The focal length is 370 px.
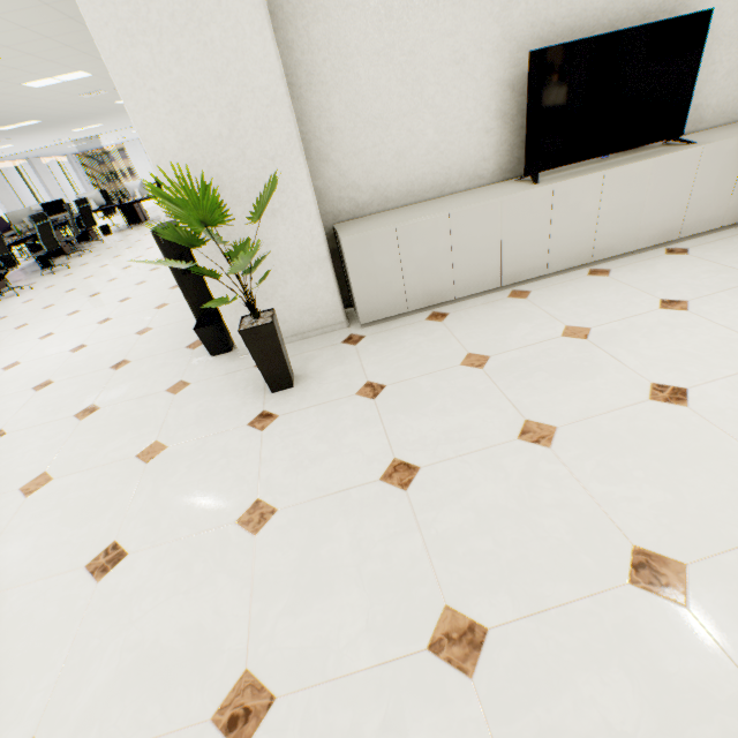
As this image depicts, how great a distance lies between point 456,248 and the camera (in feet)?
9.95

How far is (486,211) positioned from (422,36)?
1310mm

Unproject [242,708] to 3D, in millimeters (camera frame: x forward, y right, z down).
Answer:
(1229, -421, 1132)

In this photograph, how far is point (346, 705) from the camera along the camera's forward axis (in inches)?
46.6

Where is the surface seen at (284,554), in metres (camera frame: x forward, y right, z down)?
(1.65, -0.38, 0.83)

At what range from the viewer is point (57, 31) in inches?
170

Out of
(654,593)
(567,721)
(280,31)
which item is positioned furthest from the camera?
(280,31)

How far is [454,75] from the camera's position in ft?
9.32

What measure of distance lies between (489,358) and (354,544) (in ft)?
5.06

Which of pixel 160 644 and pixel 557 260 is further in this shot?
pixel 557 260

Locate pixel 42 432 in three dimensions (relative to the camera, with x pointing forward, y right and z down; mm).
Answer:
(2881, -2552, 500)

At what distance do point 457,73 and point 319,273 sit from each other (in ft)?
6.08

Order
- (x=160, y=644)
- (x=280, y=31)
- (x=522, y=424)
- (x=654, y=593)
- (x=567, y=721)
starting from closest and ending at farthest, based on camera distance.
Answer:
(x=567, y=721) → (x=654, y=593) → (x=160, y=644) → (x=522, y=424) → (x=280, y=31)

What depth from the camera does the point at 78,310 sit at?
545cm

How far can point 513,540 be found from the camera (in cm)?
151

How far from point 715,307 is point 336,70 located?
10.3 ft

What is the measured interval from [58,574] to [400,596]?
1682 mm

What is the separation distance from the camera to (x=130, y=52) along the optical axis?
214cm

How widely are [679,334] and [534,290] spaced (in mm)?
1129

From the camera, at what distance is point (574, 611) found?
1.27 m

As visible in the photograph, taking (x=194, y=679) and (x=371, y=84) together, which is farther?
(x=371, y=84)

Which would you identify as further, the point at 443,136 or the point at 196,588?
the point at 443,136

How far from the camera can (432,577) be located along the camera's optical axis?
4.76ft
